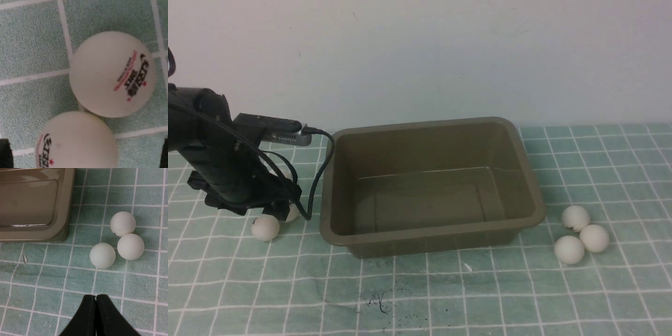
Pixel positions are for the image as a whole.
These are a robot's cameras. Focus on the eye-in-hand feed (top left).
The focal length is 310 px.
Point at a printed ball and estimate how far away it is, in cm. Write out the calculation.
Location: (76, 155)
Edge pixels: (35, 155), (117, 155)
Size in pixels = 117 − 35 = 82 px
Physical size ≈ 3.7 cm
Depth = focal length × physical size / size in pixels = 310 × 3.7 / 82 = 14.0 cm
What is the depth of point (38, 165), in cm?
14.2
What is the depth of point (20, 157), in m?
0.172
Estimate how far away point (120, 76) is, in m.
0.126
